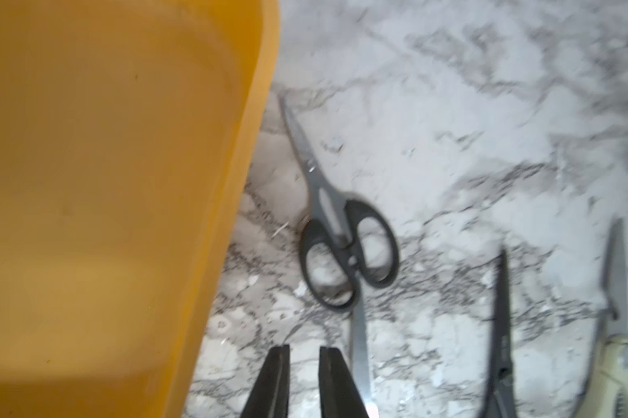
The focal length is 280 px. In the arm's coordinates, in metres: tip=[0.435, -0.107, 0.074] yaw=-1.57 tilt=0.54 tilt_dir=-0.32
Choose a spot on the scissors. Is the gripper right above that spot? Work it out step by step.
Scissors: at (350, 211)
Where the gripper would land: (283, 304)
Gap right in the image ≈ 0.039 m
Gap up in the image ≈ 0.049 m
Image right, in the arm's axes = (cos(yaw), sin(yaw)) = (cos(-1.57), sin(-1.57)) = (0.001, -1.000)
Image up, in the arm's axes = (-sin(yaw), cos(yaw)) = (1.000, 0.001)
Move = gap right × image right + gap up × image up = 0.039 × (0.001, -1.000) + 0.049 × (1.000, 0.001) = (0.049, -0.039) m
Goal = tip + move = (0.435, -0.107) + (0.049, -0.039) = (0.484, -0.146) m
Length of the move = √(0.049² + (-0.039)²) = 0.063 m
Lined up (within 0.02 m)? 0.063 ≥ 0.02, so no
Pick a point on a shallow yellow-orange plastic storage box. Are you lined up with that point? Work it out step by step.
Shallow yellow-orange plastic storage box: at (90, 66)
Where the gripper would land: (283, 304)
Gap right in the image ≈ -0.096 m
Gap up in the image ≈ 0.115 m
Image right, in the arm's axes = (cos(yaw), sin(yaw)) = (cos(-1.57), sin(-1.57)) = (0.001, -1.000)
Image up, in the arm's axes = (-sin(yaw), cos(yaw)) = (1.000, 0.001)
Move = gap right × image right + gap up × image up = -0.096 × (0.001, -1.000) + 0.115 × (1.000, 0.001) = (0.115, 0.096) m
Goal = tip + move = (0.435, -0.107) + (0.115, 0.096) = (0.550, -0.011) m
Length of the move = √(0.115² + 0.096²) = 0.150 m
Lined up (within 0.02 m)? 0.150 ≥ 0.02, so no
